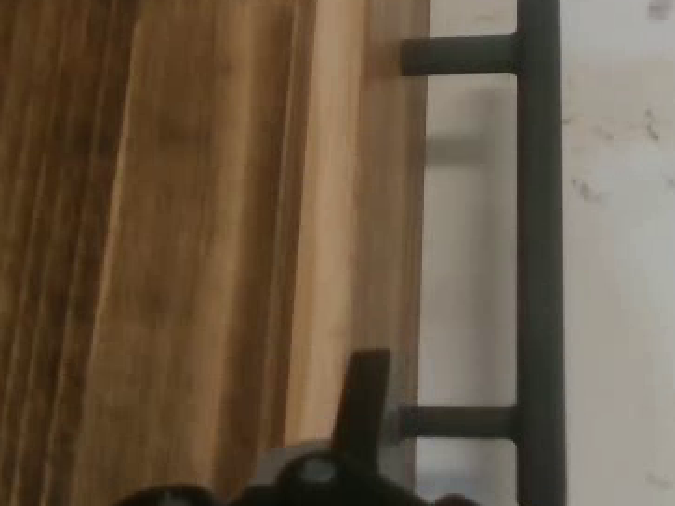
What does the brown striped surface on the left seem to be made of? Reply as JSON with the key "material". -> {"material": "wood"}
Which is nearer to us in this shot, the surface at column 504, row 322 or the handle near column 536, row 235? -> The handle near column 536, row 235.
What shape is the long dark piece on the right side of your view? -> It is a long, straight bar with two short posts sticking out to one side.
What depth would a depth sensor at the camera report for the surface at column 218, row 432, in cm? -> 29.3cm.
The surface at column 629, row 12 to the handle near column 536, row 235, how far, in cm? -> 14.2cm.
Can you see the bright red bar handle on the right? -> There's a bar handle, but it's black.
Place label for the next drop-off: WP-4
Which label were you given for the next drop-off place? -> The label for the next drop-off place is WP-4.
